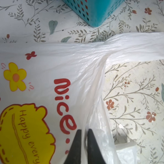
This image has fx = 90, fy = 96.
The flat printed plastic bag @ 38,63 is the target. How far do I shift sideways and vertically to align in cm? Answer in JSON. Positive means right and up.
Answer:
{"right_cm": -8.3, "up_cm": 4.1}
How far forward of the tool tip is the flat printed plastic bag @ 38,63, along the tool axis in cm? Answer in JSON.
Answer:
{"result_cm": 9.9}
